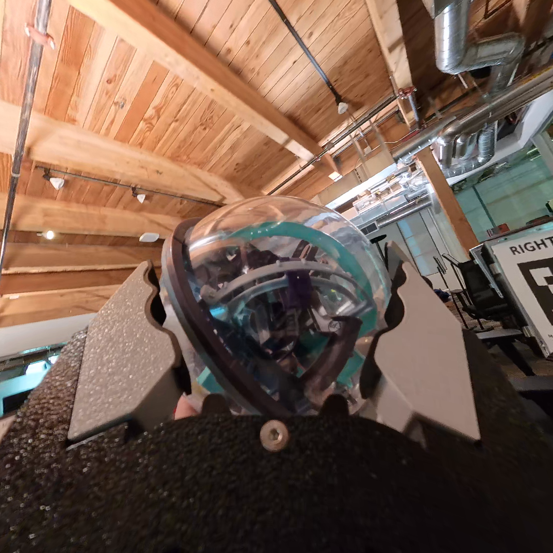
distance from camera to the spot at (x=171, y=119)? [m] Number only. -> 2.41
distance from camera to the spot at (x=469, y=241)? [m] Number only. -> 3.17
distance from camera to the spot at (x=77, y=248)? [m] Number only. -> 3.97
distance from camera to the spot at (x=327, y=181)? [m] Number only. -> 4.32
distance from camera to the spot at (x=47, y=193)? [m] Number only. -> 2.75
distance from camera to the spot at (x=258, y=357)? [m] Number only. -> 0.10
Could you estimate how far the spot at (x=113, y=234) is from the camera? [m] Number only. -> 3.32
